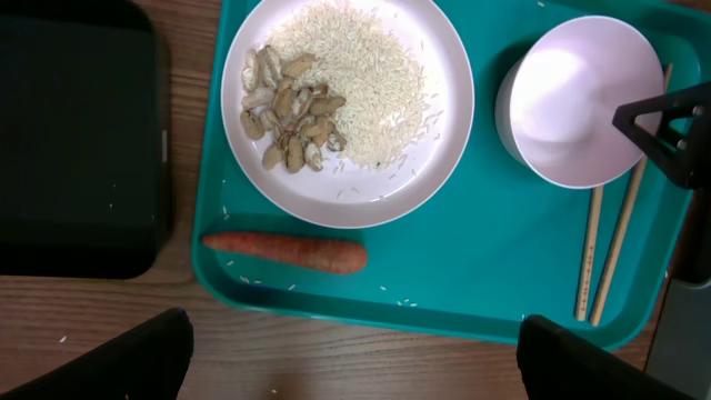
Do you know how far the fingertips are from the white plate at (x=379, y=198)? The white plate at (x=379, y=198) is located 20.5 centimeters from the end effector's fingertips.
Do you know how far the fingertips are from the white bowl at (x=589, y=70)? The white bowl at (x=589, y=70) is located 30.0 centimeters from the end effector's fingertips.
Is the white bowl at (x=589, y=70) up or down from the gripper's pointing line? In the gripper's own frame, the vertical direction toward the white bowl at (x=589, y=70) is up.
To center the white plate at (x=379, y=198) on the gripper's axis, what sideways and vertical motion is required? To line the gripper up with the white plate at (x=379, y=198) in its own frame, it should move 1.8 centimeters right and 5.6 centimeters down.
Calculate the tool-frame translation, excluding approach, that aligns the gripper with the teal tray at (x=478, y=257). To line the gripper up with the teal tray at (x=478, y=257) in its own frame, it should move 10.8 centimeters right and 11.3 centimeters down.
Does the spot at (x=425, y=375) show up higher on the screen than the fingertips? No.
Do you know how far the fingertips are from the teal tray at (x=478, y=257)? The teal tray at (x=478, y=257) is located 25.0 centimeters from the end effector's fingertips.
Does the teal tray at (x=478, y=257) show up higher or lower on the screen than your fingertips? In the picture, the teal tray at (x=478, y=257) appears higher than the fingertips.
